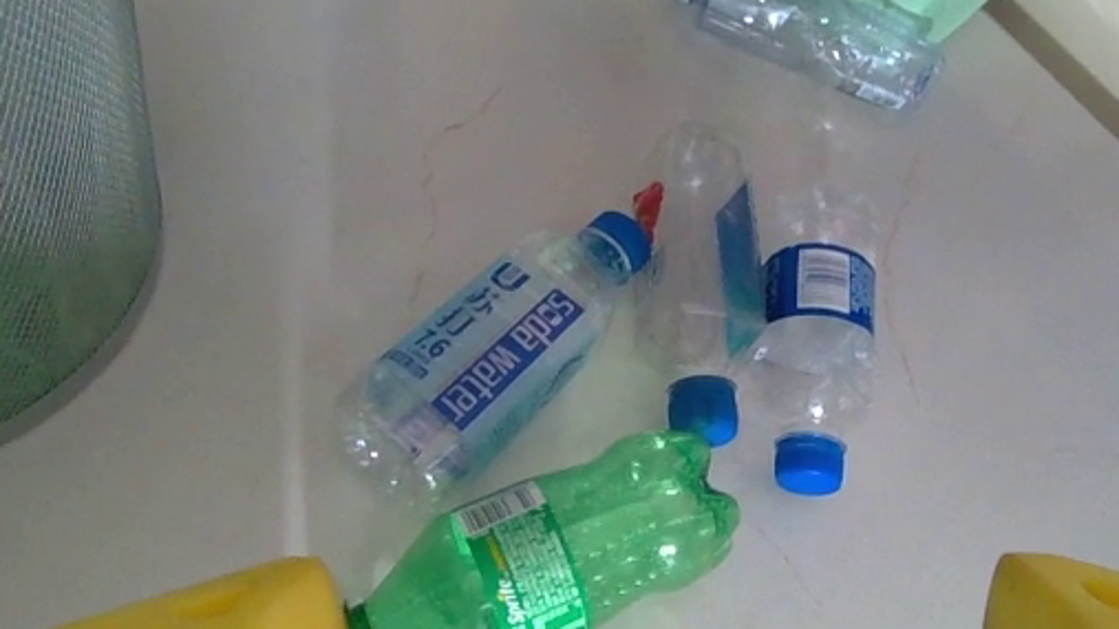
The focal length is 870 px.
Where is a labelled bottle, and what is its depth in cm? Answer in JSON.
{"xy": [453, 391], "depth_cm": 32.3}
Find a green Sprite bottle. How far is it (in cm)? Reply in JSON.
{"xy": [526, 568], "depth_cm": 29.5}
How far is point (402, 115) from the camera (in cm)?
46.2
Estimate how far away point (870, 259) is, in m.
0.47
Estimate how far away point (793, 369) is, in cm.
39.8
